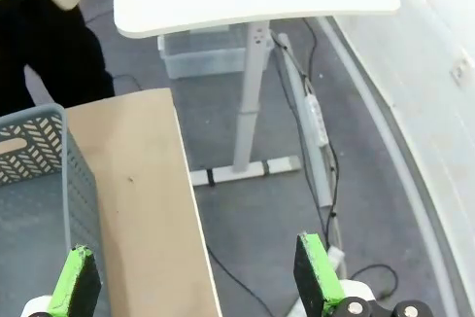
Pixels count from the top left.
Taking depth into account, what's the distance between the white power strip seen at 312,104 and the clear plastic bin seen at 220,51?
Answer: Looks like 484 millimeters.
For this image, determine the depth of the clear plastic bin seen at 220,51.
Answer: 1562 millimeters or so.
